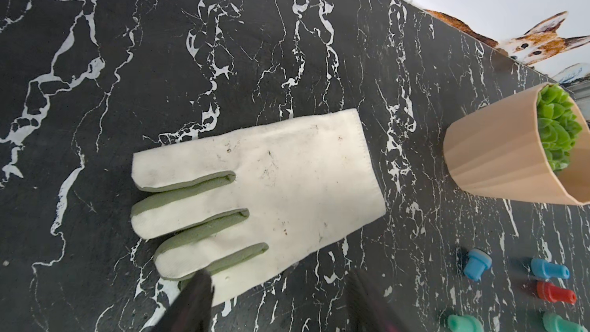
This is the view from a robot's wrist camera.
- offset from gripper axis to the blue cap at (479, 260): Right 10.4 in, down 8.5 in.
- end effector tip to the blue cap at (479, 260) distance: 15.3 in.
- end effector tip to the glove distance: 6.6 in.
